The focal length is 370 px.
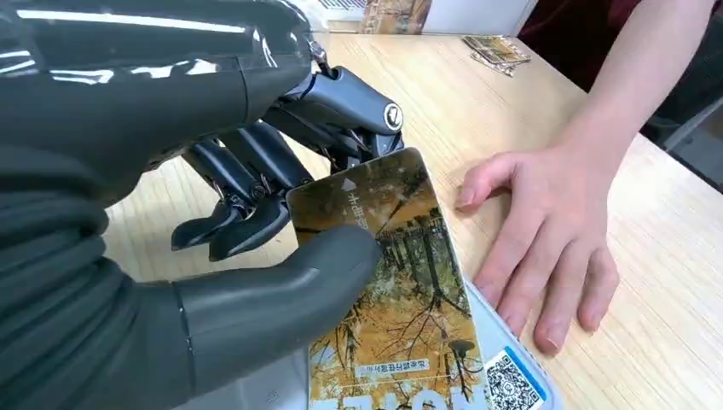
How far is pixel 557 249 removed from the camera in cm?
23.7

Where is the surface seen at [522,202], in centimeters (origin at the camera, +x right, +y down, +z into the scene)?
(10.7, -0.3, 25.1)

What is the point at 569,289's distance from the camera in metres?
0.230

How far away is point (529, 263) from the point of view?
9.19 inches

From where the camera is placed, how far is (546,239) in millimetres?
239

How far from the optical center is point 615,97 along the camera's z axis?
0.319 meters

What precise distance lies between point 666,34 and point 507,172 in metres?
0.233

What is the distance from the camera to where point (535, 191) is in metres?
0.256

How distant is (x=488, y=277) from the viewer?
8.97 inches

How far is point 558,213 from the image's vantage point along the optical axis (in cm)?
24.9

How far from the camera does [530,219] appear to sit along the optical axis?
0.795ft

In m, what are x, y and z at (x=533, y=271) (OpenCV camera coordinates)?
(0.105, 0.041, 0.230)

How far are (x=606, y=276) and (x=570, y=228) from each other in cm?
4.0

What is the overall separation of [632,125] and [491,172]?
0.150 meters

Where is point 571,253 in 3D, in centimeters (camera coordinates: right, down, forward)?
(13.6, 3.1, 24.1)
